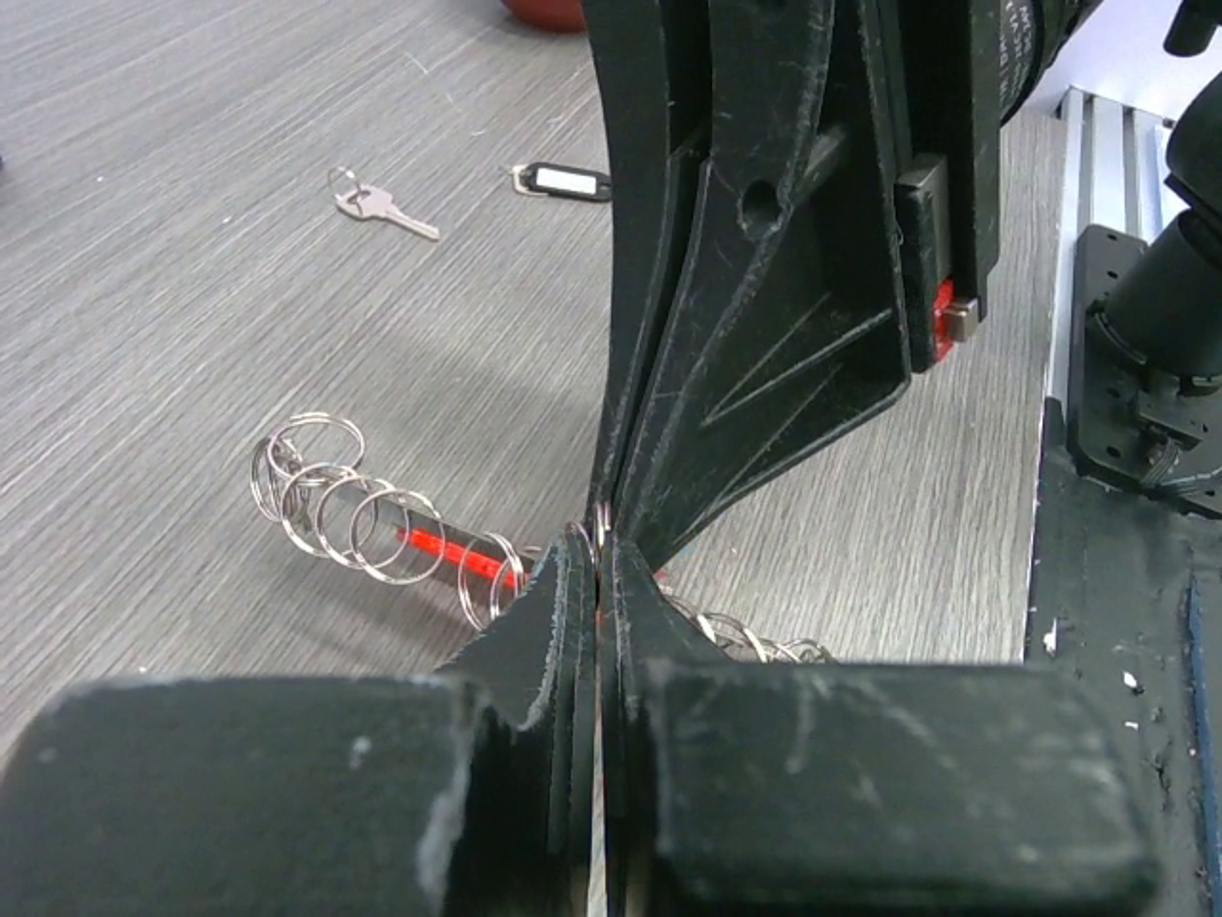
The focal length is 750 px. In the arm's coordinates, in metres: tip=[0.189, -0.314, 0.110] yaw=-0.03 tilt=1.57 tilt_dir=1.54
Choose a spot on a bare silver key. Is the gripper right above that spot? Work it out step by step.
Bare silver key: at (367, 201)
Where the gripper would land: (560, 726)
Gap right in the picture ≈ -0.101 m
Gap up in the picture ≈ 0.239 m
Picture right, in the arm's axes = (cos(yaw), sin(yaw)) = (cos(-0.03), sin(-0.03)) = (1.000, -0.030)
Picture up, in the arm's axes = (-sin(yaw), cos(yaw)) = (0.030, 1.000)
Move = gap right × picture right + gap up × picture up = -0.101 × (1.000, -0.030) + 0.239 × (0.030, 1.000) = (-0.094, 0.242) m
Target = tip + move = (0.189, -0.314) + (-0.094, 0.242) = (0.095, -0.072) m
Distance to move = √((-0.094)² + 0.242²) = 0.260 m
Lined up (within 0.02 m)? 0.260 ≥ 0.02, so no
